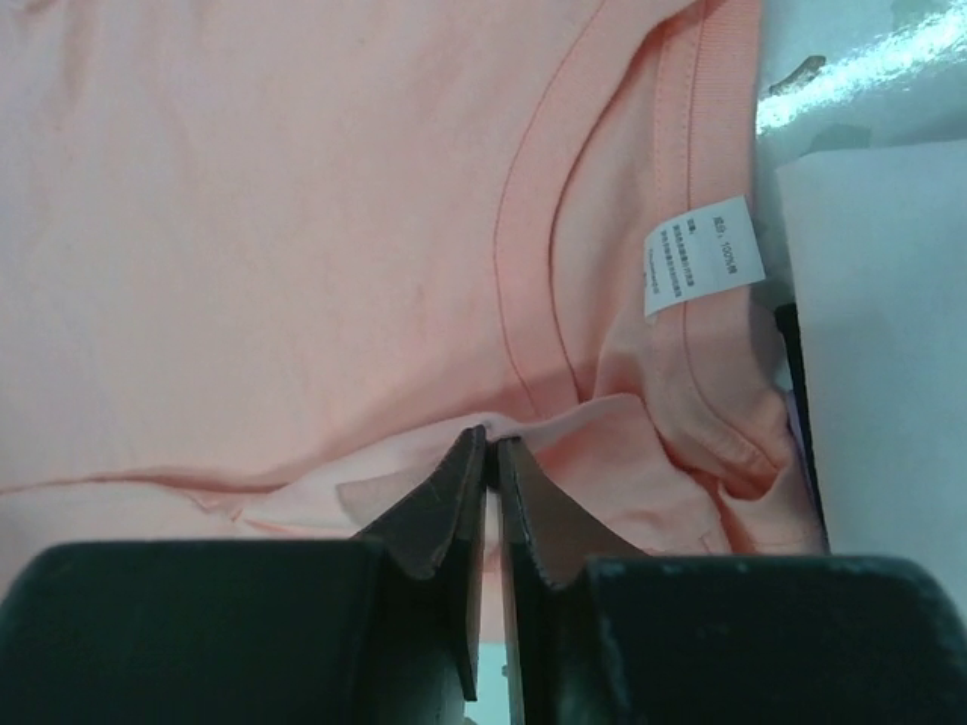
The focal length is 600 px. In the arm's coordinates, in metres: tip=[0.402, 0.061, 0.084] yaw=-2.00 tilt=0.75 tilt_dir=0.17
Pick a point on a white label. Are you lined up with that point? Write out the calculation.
White label: pixel (703, 252)
Going straight down, the gripper lands at: (584, 374)
Gap right in the image ≈ 0.039 m
Gap up in the image ≈ 0.045 m
Image right, in the arm's axes = (cos(yaw), sin(yaw)) = (cos(-2.00), sin(-2.00)) = (-0.416, -0.909)
Image up, in the arm's axes = (-sin(yaw), cos(yaw)) = (0.909, -0.416)
Move = gap right · image right + gap up · image up = 0.039 · (-0.416, -0.909) + 0.045 · (0.909, -0.416) = (0.025, -0.054) m
Target = tip + move = (0.402, 0.061) + (0.025, -0.054) = (0.427, 0.007) m
Distance to move = √(0.025² + (-0.054)²) = 0.060 m
Lined up (within 0.02 m)? 0.060 ≥ 0.02, so no
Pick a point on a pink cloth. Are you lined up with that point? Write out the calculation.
Pink cloth: pixel (310, 233)
Going straight down, the gripper lands at: (584, 374)
Gap right in the image ≈ -0.117 m
Gap up in the image ≈ 0.045 m
Image right, in the arm's axes = (cos(yaw), sin(yaw)) = (cos(-2.00), sin(-2.00)) = (-0.416, -0.909)
Image up, in the arm's axes = (-sin(yaw), cos(yaw)) = (0.909, -0.416)
Move = gap right · image right + gap up · image up = -0.117 · (-0.416, -0.909) + 0.045 · (0.909, -0.416) = (0.090, 0.088) m
Target = tip + move = (0.402, 0.061) + (0.090, 0.088) = (0.492, 0.149) m
Distance to move = √(0.090² + 0.088²) = 0.126 m
Lined up (within 0.02 m)? 0.126 ≥ 0.02, so no
